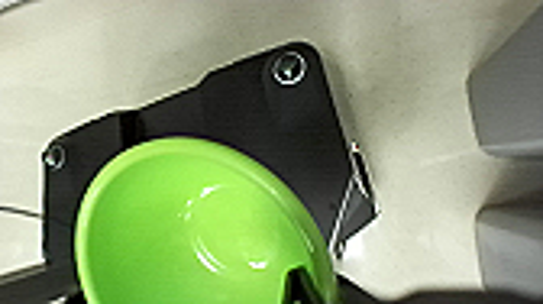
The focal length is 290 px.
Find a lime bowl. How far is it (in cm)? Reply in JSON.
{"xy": [202, 228], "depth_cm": 16.7}
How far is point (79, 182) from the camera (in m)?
0.604
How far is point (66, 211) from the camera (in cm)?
60.3
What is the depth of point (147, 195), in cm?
15.2
